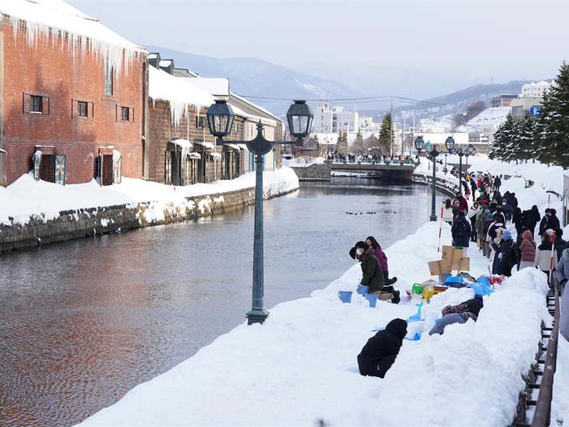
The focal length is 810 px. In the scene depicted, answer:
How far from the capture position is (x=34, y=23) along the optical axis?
31.7 m

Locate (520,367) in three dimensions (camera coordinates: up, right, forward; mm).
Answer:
(-1597, 2449, 8436)

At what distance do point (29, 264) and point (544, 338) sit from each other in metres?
15.3

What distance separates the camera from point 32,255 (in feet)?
79.3

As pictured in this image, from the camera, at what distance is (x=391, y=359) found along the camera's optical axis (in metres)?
9.43

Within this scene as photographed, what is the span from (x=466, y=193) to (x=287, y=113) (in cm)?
4175

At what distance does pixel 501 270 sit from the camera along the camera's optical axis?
18.0m

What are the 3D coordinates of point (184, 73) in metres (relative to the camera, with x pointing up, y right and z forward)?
(11.02, -7.89, 64.04)

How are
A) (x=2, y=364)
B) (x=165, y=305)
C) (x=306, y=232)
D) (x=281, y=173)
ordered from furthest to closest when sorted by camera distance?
1. (x=281, y=173)
2. (x=306, y=232)
3. (x=165, y=305)
4. (x=2, y=364)

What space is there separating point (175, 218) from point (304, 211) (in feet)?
30.6

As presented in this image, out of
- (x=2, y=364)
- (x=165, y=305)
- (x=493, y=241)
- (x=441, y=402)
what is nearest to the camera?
(x=441, y=402)

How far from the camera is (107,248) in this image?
26.5 metres

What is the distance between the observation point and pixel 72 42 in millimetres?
34820

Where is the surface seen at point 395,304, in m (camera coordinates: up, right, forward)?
(-1.72, 2.09, 15.29)

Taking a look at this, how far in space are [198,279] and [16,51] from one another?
15495 millimetres

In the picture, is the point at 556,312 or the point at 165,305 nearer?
the point at 556,312

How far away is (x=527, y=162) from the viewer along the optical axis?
7800cm

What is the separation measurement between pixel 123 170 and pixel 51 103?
740cm

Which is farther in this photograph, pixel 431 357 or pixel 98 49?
pixel 98 49

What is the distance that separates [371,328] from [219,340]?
3.11m

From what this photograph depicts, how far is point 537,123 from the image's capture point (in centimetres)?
6856

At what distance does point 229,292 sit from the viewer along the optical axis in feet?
60.3

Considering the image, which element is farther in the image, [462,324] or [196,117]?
[196,117]
